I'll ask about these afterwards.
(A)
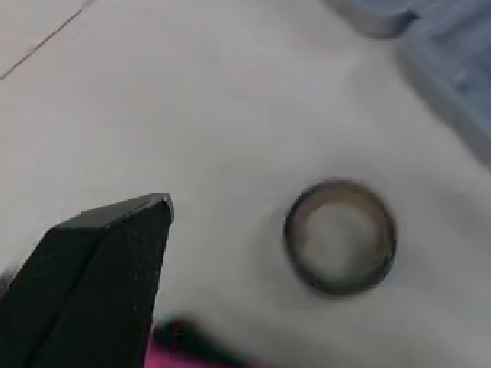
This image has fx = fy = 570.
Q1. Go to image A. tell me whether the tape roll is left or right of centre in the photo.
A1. right

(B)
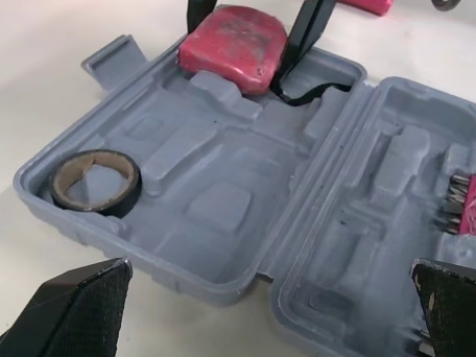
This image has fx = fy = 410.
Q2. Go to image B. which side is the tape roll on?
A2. left

